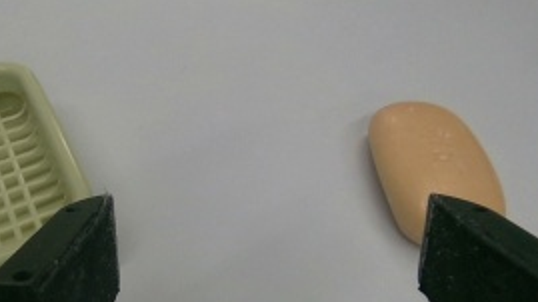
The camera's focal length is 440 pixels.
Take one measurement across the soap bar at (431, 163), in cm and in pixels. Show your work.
Physical size ≈ 5.5 cm
Edge pixels: (380, 182), (480, 146)
Apparent size = √((480 - 380)² + (182 - 146)²) = 106 px
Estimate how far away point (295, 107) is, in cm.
26.4
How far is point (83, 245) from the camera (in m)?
0.080
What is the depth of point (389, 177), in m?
0.211
